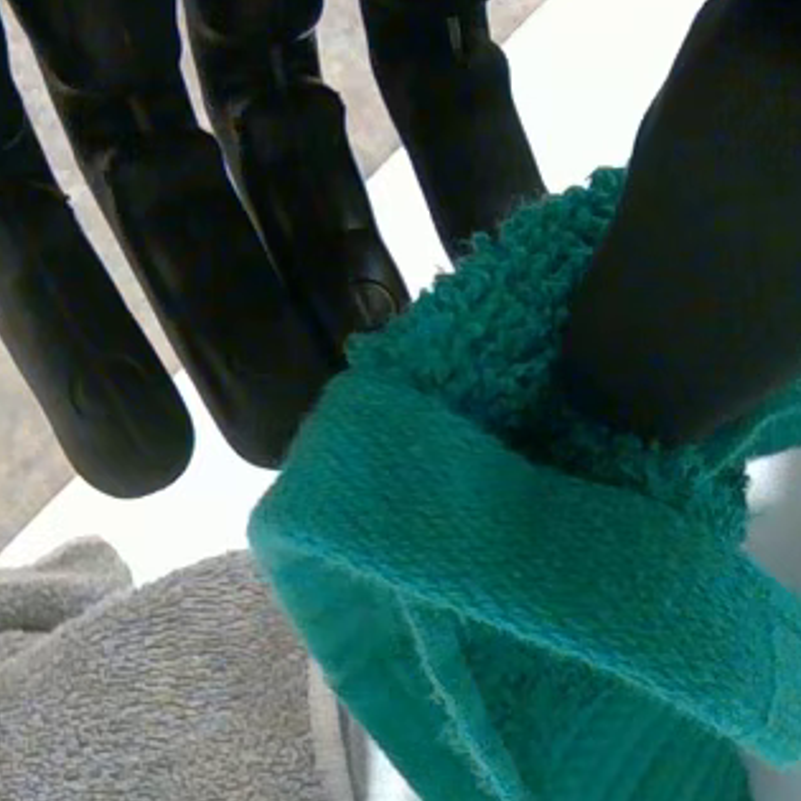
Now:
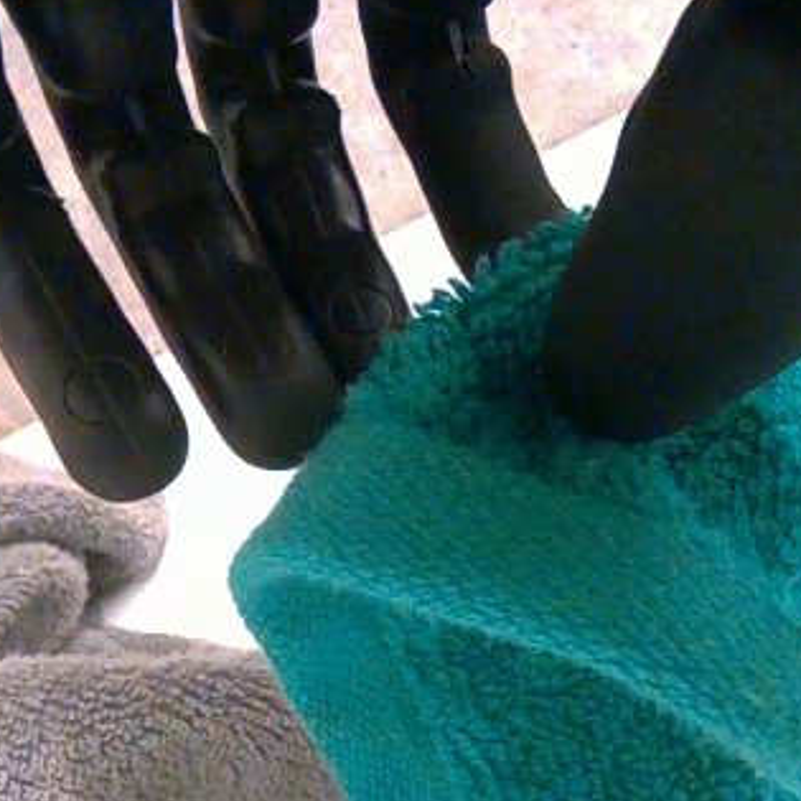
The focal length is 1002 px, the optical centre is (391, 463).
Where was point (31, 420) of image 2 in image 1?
[16, 531]
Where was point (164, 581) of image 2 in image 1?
hidden
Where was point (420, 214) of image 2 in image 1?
hidden
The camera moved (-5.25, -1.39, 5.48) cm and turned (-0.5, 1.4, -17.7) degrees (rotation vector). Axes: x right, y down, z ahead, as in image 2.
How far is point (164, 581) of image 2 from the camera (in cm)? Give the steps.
Match in image 1: hidden, so can't triangulate
Depth by eye ≈ 38.7 cm
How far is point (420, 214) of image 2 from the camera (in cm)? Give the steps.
Match in image 1: hidden, so can't triangulate
Depth by eye ≈ 66.6 cm
